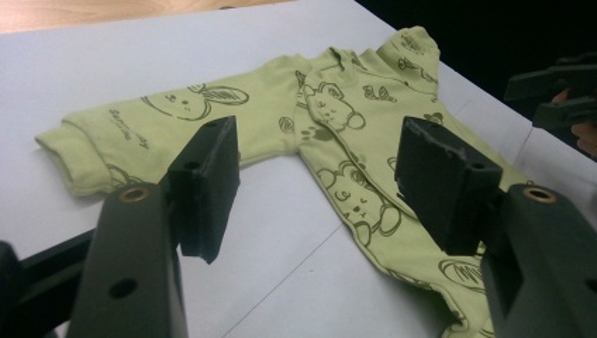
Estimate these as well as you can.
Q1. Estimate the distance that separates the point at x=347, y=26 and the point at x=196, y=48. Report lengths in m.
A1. ~0.265 m

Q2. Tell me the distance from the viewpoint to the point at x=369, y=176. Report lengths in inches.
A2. ~10.5 in

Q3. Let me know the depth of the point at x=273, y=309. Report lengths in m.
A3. ~0.182 m

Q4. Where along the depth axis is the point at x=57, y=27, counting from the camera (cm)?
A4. ~30.6 cm

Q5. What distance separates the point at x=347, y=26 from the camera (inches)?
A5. ~19.0 in

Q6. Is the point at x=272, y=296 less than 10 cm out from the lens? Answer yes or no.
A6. No

